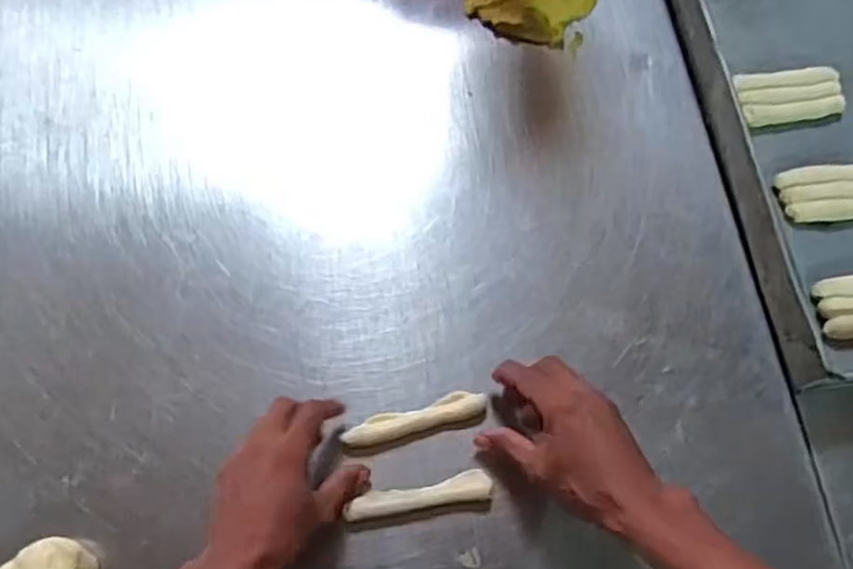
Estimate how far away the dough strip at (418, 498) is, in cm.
57.8
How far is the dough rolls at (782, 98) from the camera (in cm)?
70.1
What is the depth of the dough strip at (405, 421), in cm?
59.6
